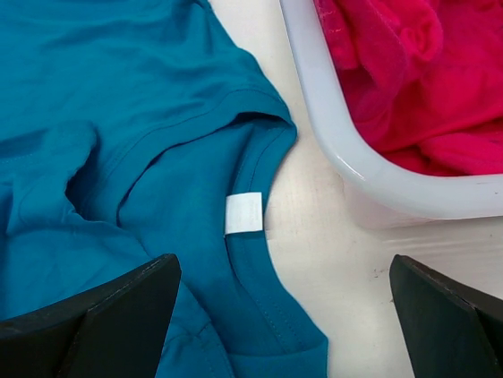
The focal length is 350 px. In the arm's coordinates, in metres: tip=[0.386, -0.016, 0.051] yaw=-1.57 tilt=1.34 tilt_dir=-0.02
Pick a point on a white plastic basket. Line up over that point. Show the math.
White plastic basket: at (387, 194)
Spot straight below the gripper: (278, 289)
Error right in the picture ≈ 0.028 m
Error up in the picture ≈ 0.004 m
Picture right, in the arm's axes = (cos(yaw), sin(yaw)) = (cos(-1.57), sin(-1.57)) = (0.001, -1.000)
Picture up, in the arm's axes = (-sin(yaw), cos(yaw)) = (1.000, 0.001)
Move = error right * picture right + error up * picture up = 0.028 * (0.001, -1.000) + 0.004 * (1.000, 0.001) = (0.004, -0.028) m
New position = tip + move = (0.386, -0.016) + (0.004, -0.028) = (0.390, -0.044) m
Distance to move = sqrt(0.004^2 + (-0.028)^2) = 0.028 m
Lined up already (within 0.02 m)? 0.028 >= 0.02, so no
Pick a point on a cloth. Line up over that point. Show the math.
Cloth: at (458, 87)
Spot straight below the gripper: (278, 289)
Error right in the picture ≈ 0.110 m
Error up in the picture ≈ 0.121 m
Picture right, in the arm's axes = (cos(yaw), sin(yaw)) = (cos(-1.57), sin(-1.57)) = (0.001, -1.000)
Picture up, in the arm's axes = (-sin(yaw), cos(yaw)) = (1.000, 0.001)
Move = error right * picture right + error up * picture up = 0.110 * (0.001, -1.000) + 0.121 * (1.000, 0.001) = (0.121, -0.110) m
New position = tip + move = (0.386, -0.016) + (0.121, -0.110) = (0.507, -0.126) m
Distance to move = sqrt(0.121^2 + (-0.110)^2) = 0.164 m
Lined up already (within 0.02 m)? 0.164 >= 0.02, so no
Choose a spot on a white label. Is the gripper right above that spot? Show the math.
White label: at (243, 212)
Spot straight below the gripper: (278, 289)
Error right in the picture ≈ -0.020 m
Error up in the picture ≈ 0.044 m
Picture right, in the arm's axes = (cos(yaw), sin(yaw)) = (cos(-1.57), sin(-1.57)) = (0.001, -1.000)
Picture up, in the arm's axes = (-sin(yaw), cos(yaw)) = (1.000, 0.001)
Move = error right * picture right + error up * picture up = -0.020 * (0.001, -1.000) + 0.044 * (1.000, 0.001) = (0.044, 0.020) m
New position = tip + move = (0.386, -0.016) + (0.044, 0.020) = (0.430, 0.004) m
Distance to move = sqrt(0.044^2 + 0.020^2) = 0.048 m
Lined up (within 0.02 m)? 0.048 >= 0.02, so no
